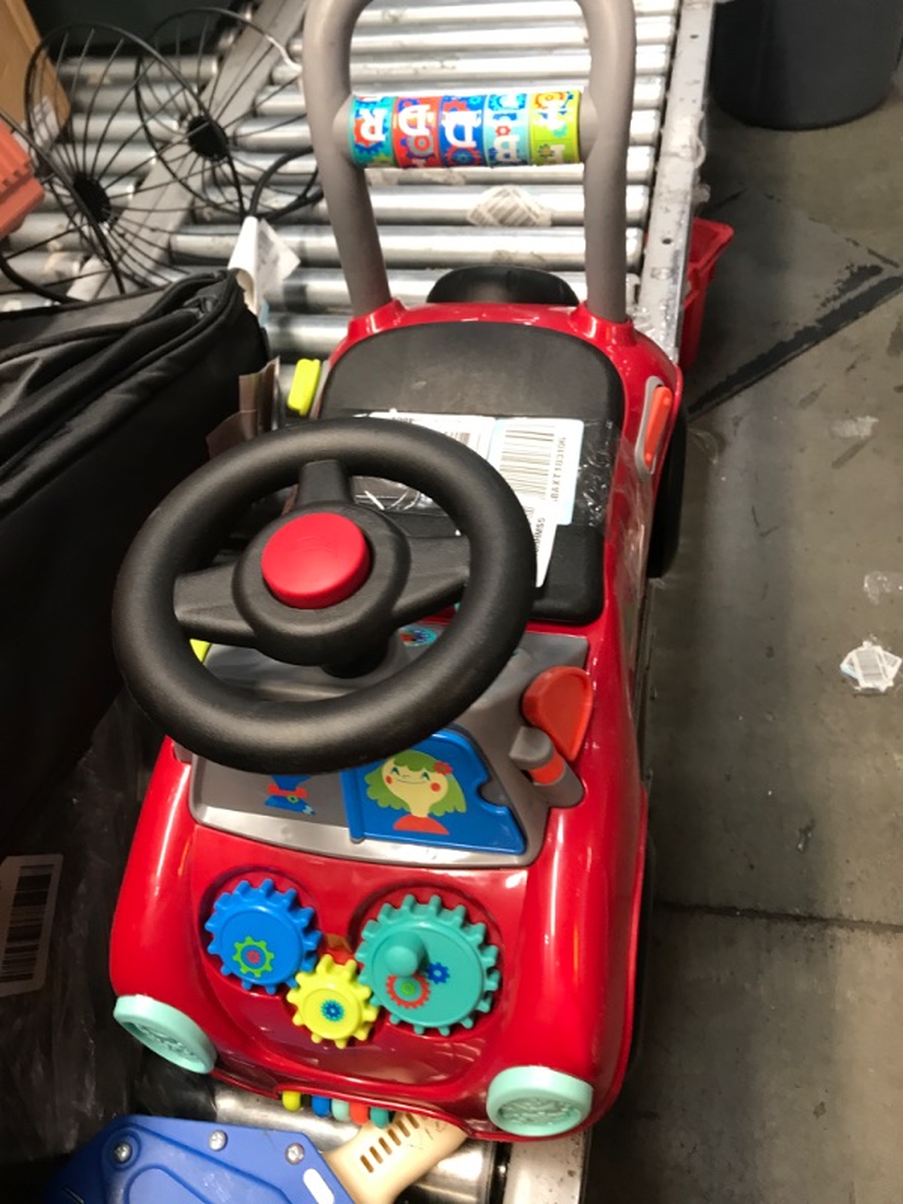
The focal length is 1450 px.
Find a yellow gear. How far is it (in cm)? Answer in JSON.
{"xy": [333, 1003], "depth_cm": 75.1}
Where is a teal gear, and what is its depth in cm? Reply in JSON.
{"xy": [428, 965], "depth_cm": 73.4}
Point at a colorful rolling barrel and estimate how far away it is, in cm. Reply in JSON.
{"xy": [467, 128], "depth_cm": 85.1}
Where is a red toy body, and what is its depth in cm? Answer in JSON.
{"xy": [521, 906], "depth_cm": 73.4}
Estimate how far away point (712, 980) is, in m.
1.059
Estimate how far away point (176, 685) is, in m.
0.582
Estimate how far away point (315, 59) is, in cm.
86.7
